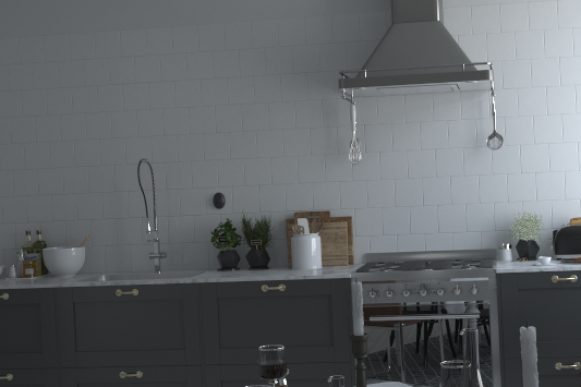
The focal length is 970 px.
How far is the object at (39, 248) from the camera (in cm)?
603.0
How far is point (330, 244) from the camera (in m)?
5.756
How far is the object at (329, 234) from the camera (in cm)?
583.8
